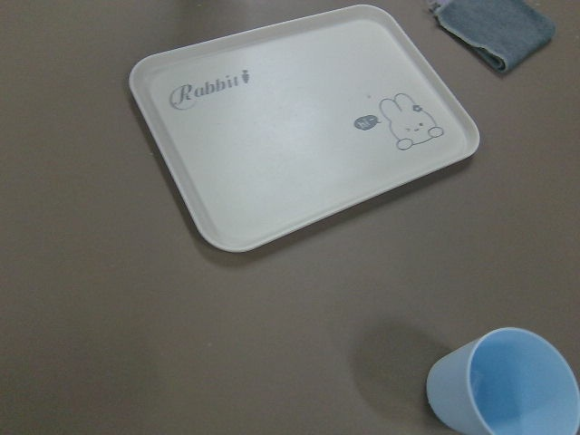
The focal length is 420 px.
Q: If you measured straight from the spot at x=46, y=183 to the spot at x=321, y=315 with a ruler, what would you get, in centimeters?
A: Approximately 25.7 centimetres.
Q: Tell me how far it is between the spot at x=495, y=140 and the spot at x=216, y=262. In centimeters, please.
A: Approximately 32.3 centimetres.
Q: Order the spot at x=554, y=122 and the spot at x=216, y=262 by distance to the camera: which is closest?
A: The spot at x=216, y=262.
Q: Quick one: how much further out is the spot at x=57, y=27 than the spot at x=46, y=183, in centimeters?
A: Approximately 6.7 centimetres.
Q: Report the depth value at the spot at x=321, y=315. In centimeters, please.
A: Approximately 34.7 centimetres.
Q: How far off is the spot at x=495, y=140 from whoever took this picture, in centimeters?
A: Approximately 45.2 centimetres.
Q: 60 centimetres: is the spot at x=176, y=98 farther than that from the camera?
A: No.
